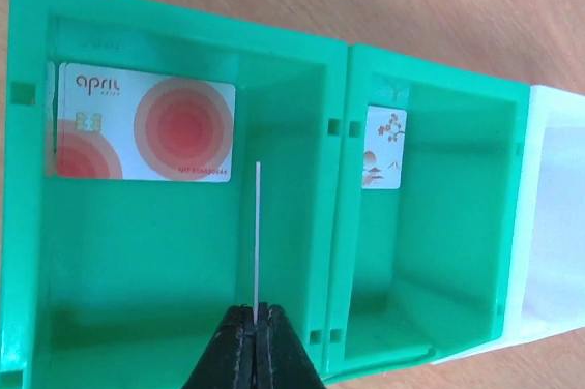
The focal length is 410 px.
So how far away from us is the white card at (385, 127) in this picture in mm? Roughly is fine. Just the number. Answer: 266
